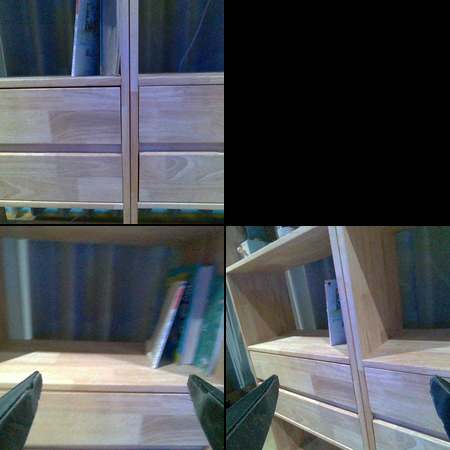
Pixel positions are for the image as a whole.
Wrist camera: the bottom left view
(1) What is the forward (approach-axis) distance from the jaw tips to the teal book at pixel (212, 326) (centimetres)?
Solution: The teal book at pixel (212, 326): 28.3 cm.
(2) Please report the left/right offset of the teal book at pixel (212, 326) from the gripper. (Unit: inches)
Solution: From here, 9.4 in right.
